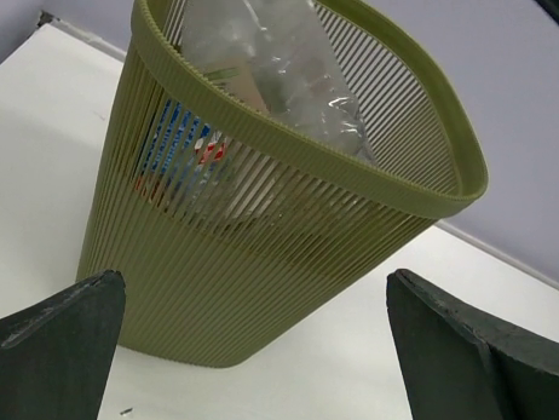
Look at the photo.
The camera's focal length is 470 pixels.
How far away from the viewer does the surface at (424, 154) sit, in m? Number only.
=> 0.388
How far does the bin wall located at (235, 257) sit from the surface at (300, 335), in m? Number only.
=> 0.256
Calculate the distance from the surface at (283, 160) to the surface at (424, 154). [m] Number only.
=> 0.186
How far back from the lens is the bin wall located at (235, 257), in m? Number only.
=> 0.316
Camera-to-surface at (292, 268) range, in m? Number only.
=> 0.324
